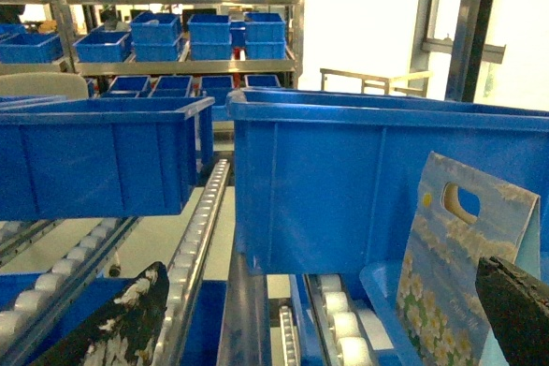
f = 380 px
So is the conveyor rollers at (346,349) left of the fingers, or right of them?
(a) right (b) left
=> a
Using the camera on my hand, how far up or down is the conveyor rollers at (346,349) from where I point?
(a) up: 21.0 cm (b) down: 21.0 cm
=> b
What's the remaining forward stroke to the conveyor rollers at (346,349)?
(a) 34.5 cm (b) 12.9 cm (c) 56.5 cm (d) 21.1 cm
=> b
